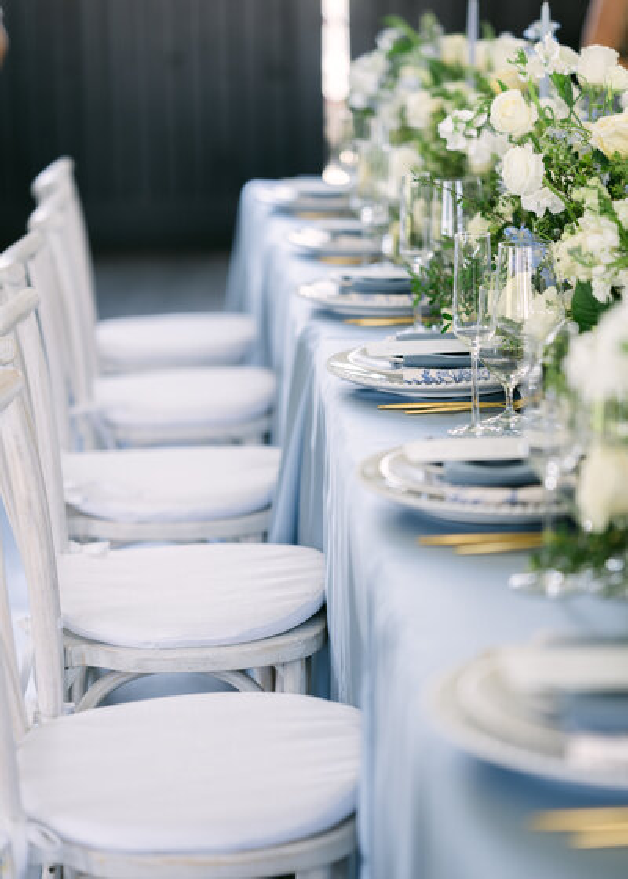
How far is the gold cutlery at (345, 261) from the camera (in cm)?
344.7
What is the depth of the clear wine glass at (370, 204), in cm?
367.3
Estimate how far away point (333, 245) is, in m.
3.577
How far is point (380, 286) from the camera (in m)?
2.748
